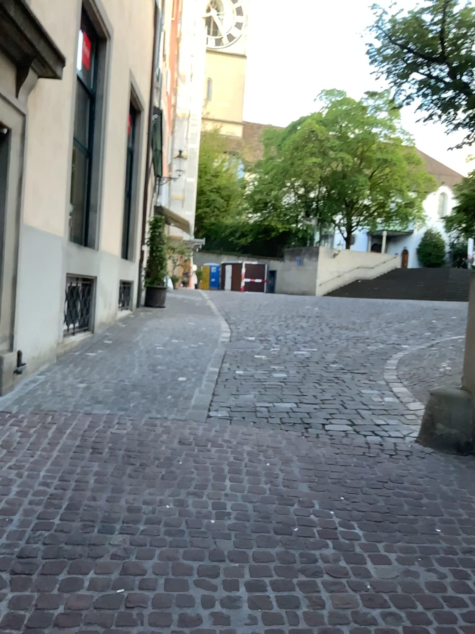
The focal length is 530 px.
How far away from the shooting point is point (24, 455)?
3.48 m

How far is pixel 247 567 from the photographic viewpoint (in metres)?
2.39

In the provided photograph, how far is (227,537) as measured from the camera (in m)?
2.64

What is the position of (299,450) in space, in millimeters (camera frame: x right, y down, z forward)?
(468, 1047, 3941)

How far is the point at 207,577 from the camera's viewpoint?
2.30 meters

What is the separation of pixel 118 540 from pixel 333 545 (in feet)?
3.47

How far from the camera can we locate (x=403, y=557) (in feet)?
8.36

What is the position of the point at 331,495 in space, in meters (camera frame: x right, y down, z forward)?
(0.57, 1.12, 3.20)

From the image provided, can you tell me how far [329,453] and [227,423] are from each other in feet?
3.16

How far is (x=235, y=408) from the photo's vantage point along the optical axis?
4855 millimetres

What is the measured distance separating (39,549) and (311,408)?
292cm

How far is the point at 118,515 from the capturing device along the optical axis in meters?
2.79

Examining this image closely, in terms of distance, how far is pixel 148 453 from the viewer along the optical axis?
367 centimetres

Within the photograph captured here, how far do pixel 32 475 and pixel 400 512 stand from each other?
2.18 m

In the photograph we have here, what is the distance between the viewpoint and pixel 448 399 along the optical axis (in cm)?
402

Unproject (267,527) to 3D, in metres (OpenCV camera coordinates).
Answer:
(0.16, 1.14, 2.77)
